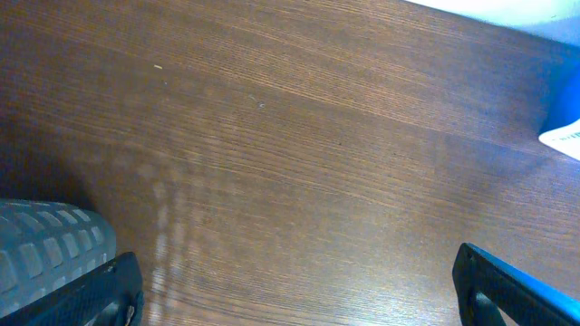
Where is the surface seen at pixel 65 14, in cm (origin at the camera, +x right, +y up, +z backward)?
(-26.1, 17.3, -33.7)

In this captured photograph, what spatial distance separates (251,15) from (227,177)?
19.5cm

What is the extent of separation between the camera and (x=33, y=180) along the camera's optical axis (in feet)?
1.081

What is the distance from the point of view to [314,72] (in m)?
0.354

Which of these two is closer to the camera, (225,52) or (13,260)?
(13,260)

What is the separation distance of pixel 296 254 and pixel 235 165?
0.419 ft

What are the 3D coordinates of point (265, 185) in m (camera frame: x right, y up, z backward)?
(-0.029, -0.025, -0.346)

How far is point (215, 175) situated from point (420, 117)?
257 millimetres

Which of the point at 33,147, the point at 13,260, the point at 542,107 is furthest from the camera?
the point at 542,107

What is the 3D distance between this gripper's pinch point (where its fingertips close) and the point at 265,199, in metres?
0.252

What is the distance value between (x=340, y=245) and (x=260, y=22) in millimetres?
284

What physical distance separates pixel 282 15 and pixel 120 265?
343mm

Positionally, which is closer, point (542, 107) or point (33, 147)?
point (33, 147)

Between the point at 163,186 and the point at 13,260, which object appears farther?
the point at 163,186

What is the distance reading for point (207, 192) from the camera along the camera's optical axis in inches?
13.44

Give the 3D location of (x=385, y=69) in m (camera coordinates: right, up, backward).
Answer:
(0.116, 0.116, -0.360)

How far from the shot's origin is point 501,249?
0.362 meters

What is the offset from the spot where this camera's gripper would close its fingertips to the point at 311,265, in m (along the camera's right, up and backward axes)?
(0.025, -0.087, -0.251)

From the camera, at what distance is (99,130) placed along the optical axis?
0.336 metres

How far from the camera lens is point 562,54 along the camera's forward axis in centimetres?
37.5

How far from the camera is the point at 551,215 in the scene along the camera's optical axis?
367 millimetres

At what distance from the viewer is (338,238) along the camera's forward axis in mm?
349

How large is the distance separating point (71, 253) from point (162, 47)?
0.237 meters

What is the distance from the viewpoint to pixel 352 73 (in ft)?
1.172

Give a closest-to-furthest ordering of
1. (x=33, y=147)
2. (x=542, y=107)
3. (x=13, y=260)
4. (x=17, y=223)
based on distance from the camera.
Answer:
1. (x=13, y=260)
2. (x=17, y=223)
3. (x=33, y=147)
4. (x=542, y=107)

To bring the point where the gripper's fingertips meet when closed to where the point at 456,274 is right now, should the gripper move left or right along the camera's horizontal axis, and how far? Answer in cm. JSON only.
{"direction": "right", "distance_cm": 5.0}

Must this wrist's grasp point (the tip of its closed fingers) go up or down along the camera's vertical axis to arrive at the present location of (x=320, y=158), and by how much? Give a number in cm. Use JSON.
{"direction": "up", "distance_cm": 4.0}
